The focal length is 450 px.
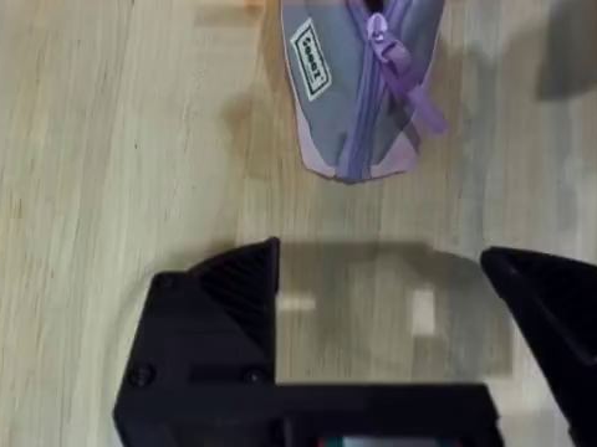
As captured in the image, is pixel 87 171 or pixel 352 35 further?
pixel 87 171

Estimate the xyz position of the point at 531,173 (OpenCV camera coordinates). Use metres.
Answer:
(0.149, -0.032, 0.298)

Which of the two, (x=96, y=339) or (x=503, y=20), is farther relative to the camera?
(x=503, y=20)

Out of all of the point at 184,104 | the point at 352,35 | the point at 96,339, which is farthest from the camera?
the point at 184,104

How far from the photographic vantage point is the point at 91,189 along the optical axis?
0.296 metres

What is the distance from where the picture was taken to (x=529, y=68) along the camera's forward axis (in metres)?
0.308

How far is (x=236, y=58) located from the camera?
1.016ft

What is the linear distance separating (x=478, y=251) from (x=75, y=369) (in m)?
0.265

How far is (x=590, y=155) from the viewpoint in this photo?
0.299m

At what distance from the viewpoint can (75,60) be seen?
31.0 cm

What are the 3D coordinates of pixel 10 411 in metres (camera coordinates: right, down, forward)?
(-0.181, 0.118, 0.276)

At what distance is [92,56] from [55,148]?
0.069m

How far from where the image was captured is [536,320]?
0.173 meters

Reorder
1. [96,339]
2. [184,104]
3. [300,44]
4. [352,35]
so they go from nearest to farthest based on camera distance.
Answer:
[352,35] < [300,44] < [96,339] < [184,104]

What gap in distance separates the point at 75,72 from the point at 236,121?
0.119m

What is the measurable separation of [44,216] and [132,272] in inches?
2.81

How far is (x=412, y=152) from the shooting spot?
293 millimetres

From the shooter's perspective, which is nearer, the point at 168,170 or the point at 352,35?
the point at 352,35

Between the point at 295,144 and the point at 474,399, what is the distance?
0.725 feet

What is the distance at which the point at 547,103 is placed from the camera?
1.000 feet

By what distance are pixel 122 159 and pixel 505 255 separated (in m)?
0.237

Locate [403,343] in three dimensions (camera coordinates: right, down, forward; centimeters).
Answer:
(6.5, 7.4, 28.2)

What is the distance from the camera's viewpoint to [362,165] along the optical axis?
10.30 inches
